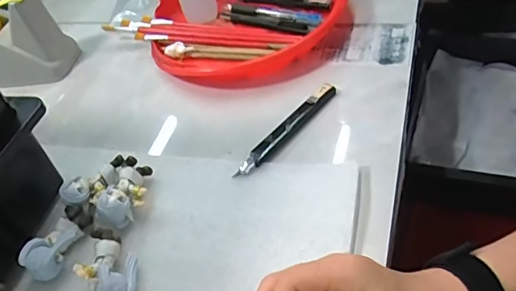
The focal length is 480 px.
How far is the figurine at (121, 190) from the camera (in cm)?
41.3
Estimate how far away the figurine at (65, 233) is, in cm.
39.6
